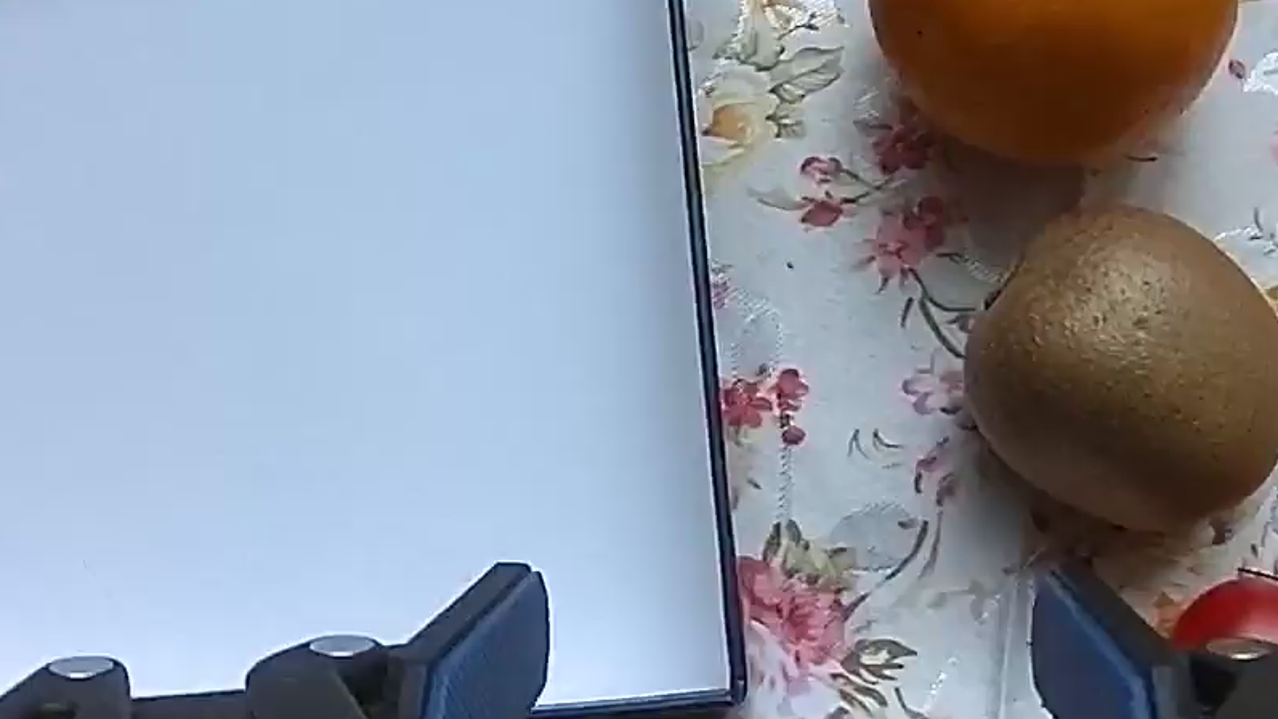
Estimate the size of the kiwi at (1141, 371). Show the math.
Real span ≈ 4.9 cm
Edges: (1053, 497), (1225, 253)
Span in pixels = √((1225 − 1053)² + (497 − 253)²) = 299 px
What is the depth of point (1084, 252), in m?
0.187
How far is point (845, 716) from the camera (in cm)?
20.3
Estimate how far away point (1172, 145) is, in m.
0.231
